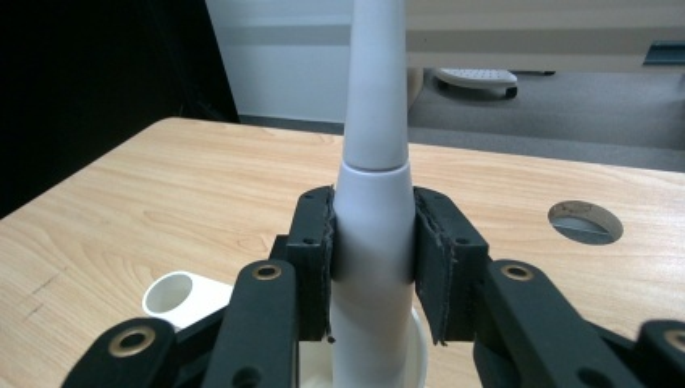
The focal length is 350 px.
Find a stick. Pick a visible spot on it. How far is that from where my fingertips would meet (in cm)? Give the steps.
Where the fingertips would meet: at (369, 214), depth: about 11.2 cm
Stick: at (372, 235), depth: about 8.6 cm
Ahead = object depth - fingertip depth = 8.6 - 11.2 = -2.6 cm
Right of the fingertips: about -0.1 cm
Down from the fingertips: about 0.4 cm
Straight-line distance = sqrt(ahead^2 + right^2 + down^2) = sqrt((-2.6)^2 + (-0.1)^2 + 0.4^2) = 2.6 cm
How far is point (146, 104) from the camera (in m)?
1.357
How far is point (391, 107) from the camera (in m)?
0.080
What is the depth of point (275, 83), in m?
1.553
